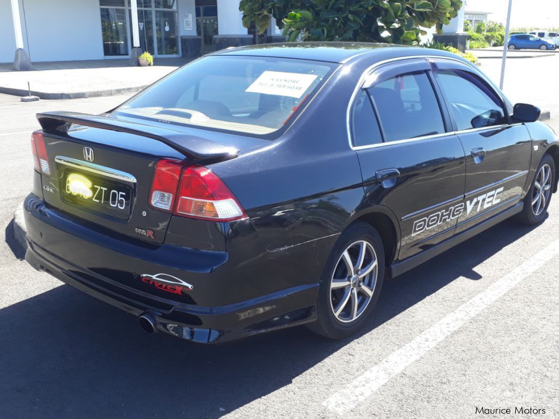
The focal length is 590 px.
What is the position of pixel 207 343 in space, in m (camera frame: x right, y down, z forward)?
(-0.34, 0.64, 2.79)

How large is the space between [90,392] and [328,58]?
237 cm

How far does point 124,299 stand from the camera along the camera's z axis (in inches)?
117

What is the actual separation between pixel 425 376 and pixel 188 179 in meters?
1.69

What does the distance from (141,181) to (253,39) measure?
29658mm

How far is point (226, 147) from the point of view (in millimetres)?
2867

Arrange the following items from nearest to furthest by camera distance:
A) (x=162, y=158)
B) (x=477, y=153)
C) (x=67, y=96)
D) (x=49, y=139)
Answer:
(x=162, y=158), (x=49, y=139), (x=477, y=153), (x=67, y=96)

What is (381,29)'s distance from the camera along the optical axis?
22.1ft

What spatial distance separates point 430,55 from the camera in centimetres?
420

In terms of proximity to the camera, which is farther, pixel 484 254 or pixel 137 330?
pixel 484 254

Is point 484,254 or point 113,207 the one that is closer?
point 113,207

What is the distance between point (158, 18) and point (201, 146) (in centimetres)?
3125

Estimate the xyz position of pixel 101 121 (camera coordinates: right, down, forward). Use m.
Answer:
(-0.96, -0.48, 3.16)

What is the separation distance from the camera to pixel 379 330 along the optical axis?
3.71 m

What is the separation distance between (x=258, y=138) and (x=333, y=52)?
3.52 ft

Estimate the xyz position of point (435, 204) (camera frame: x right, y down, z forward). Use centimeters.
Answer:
(107, -4, 400)

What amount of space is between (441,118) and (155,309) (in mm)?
2436

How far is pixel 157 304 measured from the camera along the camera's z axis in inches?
112

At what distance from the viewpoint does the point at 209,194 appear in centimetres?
271

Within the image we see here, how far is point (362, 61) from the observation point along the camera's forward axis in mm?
3666

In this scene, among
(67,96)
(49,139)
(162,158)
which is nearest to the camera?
(162,158)

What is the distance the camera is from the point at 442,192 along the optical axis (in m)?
4.03
